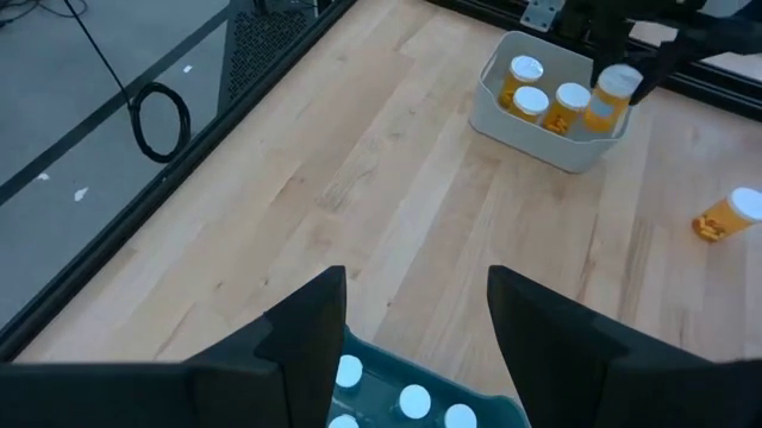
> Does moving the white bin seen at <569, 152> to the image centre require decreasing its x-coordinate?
Yes
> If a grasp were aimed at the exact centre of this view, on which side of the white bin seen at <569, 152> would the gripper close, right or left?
Left
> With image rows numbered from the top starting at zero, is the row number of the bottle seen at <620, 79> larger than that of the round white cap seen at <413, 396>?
No
